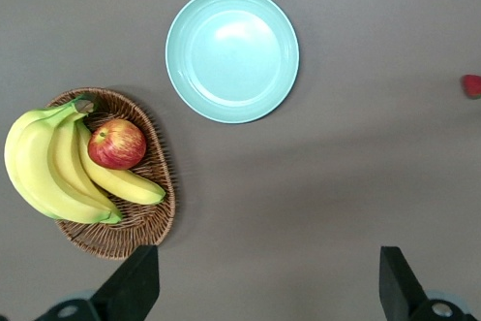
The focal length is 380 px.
Q: gripper needs to avoid the plate seen at <231, 42> — move left or right?
A: right
Q: What should the robot do to move the red apple seen at <118, 144> to where the plate seen at <231, 42> is? Give the distances along the camera's left/right, up/down and forward/back.
A: 0.155 m right, 0.150 m up and 0.036 m forward
